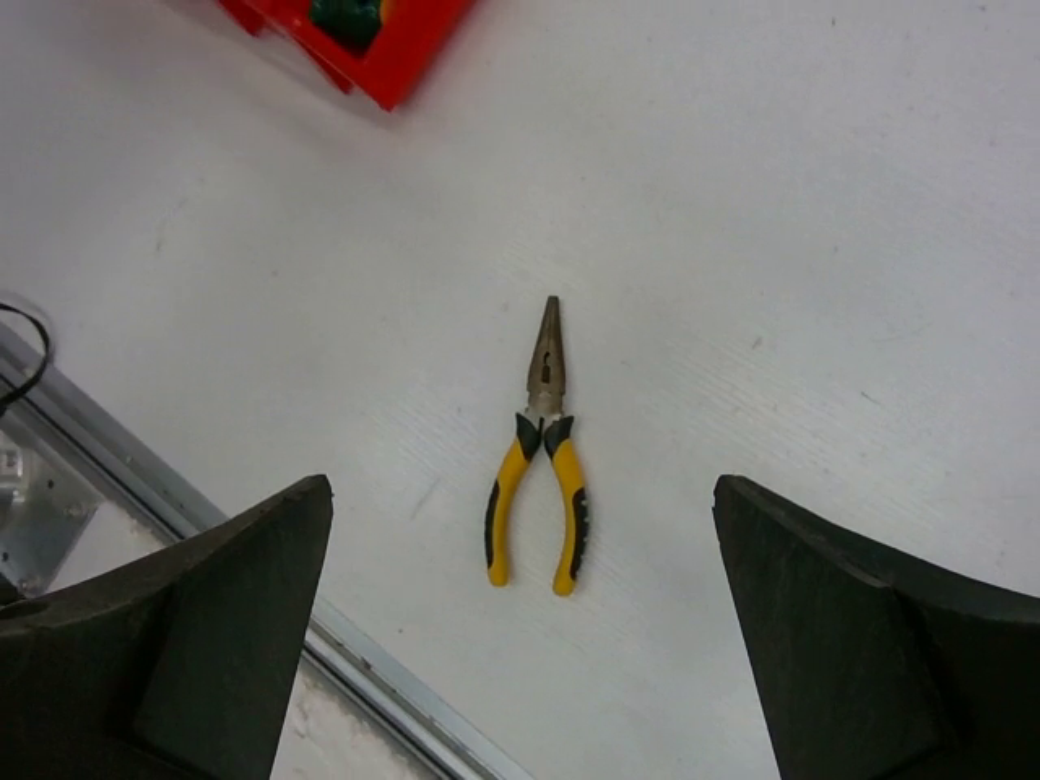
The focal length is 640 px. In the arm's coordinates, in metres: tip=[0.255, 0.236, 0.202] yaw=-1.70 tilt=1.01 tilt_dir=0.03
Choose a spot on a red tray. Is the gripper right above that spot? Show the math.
Red tray: at (392, 65)
Going straight down, the gripper lands at: (615, 491)
Gap right in the image ≈ -0.115 m
Gap up in the image ≈ 0.244 m
Image right, in the arm's axes = (cos(yaw), sin(yaw)) = (cos(-1.70), sin(-1.70)) = (-0.129, -0.992)
Image up, in the arm's axes = (-sin(yaw), cos(yaw)) = (0.992, -0.129)
Move = gap right × image right + gap up × image up = -0.115 × (-0.129, -0.992) + 0.244 × (0.992, -0.129) = (0.257, 0.083) m
Target = tip + move = (0.255, 0.236) + (0.257, 0.083) = (0.512, 0.319) m
Distance to move = √(0.257² + 0.083²) = 0.270 m
Lined up (within 0.02 m)? 0.270 ≥ 0.02, so no
